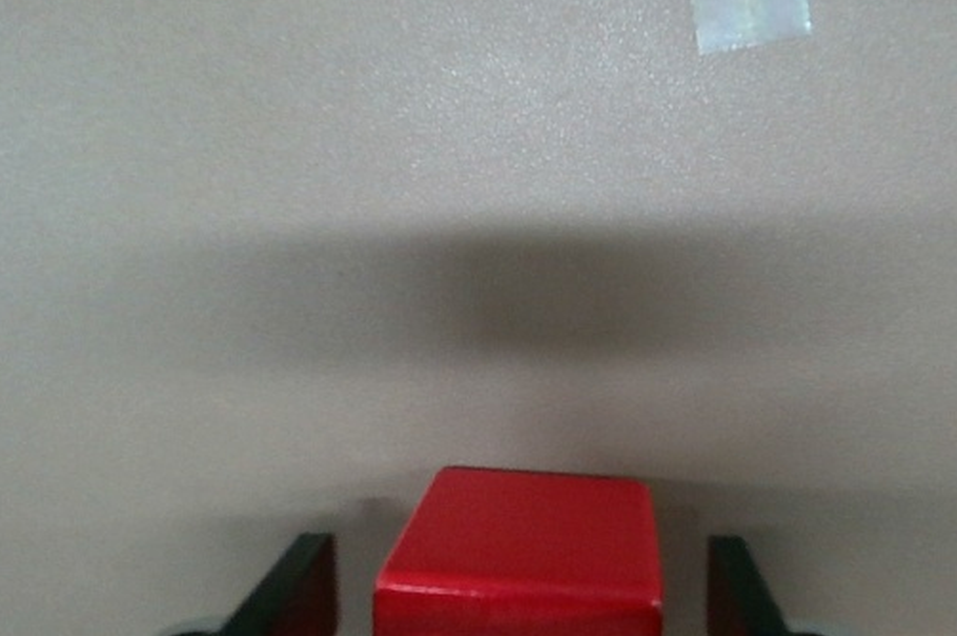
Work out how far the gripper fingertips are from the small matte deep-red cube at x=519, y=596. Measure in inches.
1.8 inches
